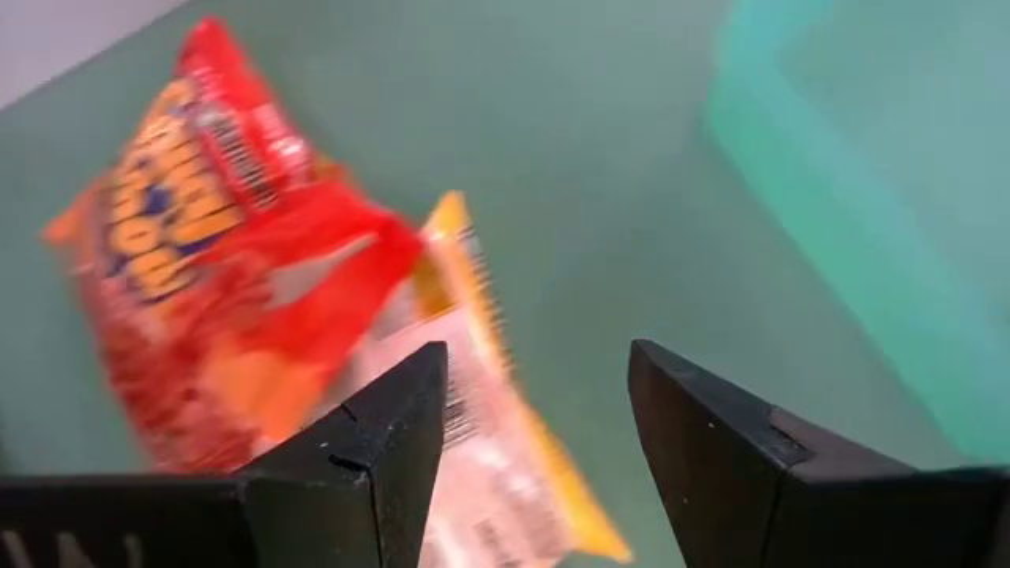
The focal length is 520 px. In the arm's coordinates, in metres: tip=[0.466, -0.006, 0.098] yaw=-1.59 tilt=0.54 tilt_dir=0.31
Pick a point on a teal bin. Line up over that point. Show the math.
Teal bin: at (860, 93)
Where the gripper would land: (573, 367)
Error right in the image ≈ 0.110 m
Error up in the image ≈ 0.103 m
Image right, in the arm's axes = (cos(yaw), sin(yaw)) = (cos(-1.59), sin(-1.59)) = (-0.019, -1.000)
Image up, in the arm's axes = (-sin(yaw), cos(yaw)) = (1.000, -0.019)
Move = error right · image right + error up · image up = 0.110 · (-0.019, -1.000) + 0.103 · (1.000, -0.019) = (0.101, -0.112) m
Goal = tip + move = (0.466, -0.006) + (0.101, -0.112) = (0.567, -0.118) m
Length of the move = √(0.101² + (-0.112)²) = 0.151 m
Already lined up (within 0.02 m)? 0.151 ≥ 0.02, so no
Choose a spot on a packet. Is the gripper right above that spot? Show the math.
Packet: at (237, 257)
Where the gripper would land: (573, 367)
Error right in the image ≈ -0.098 m
Error up in the image ≈ 0.032 m
Image right, in the arm's axes = (cos(yaw), sin(yaw)) = (cos(-1.59), sin(-1.59)) = (-0.019, -1.000)
Image up, in the arm's axes = (-sin(yaw), cos(yaw)) = (1.000, -0.019)
Move = error right · image right + error up · image up = -0.098 · (-0.019, -1.000) + 0.032 · (1.000, -0.019) = (0.034, 0.097) m
Goal = tip + move = (0.466, -0.006) + (0.034, 0.097) = (0.500, 0.091) m
Length of the move = √(0.034² + 0.097²) = 0.103 m
Lined up (within 0.02 m)? 0.103 ≥ 0.02, so no
